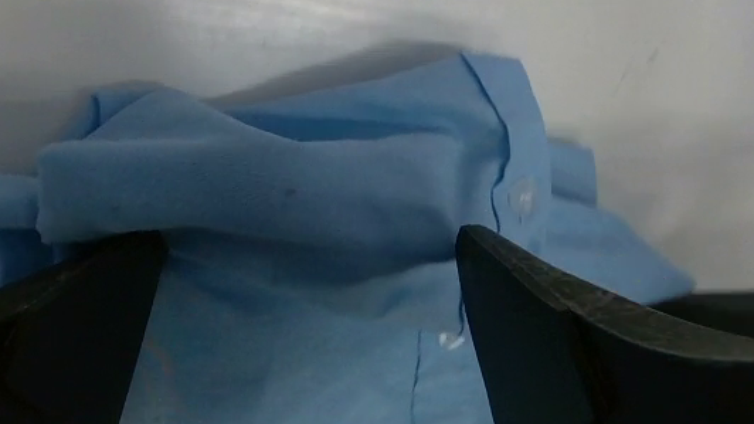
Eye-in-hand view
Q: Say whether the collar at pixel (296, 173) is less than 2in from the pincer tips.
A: yes
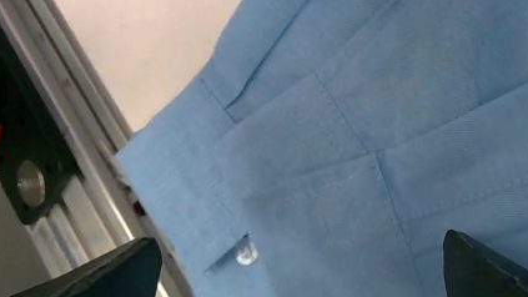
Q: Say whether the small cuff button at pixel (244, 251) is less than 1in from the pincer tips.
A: no
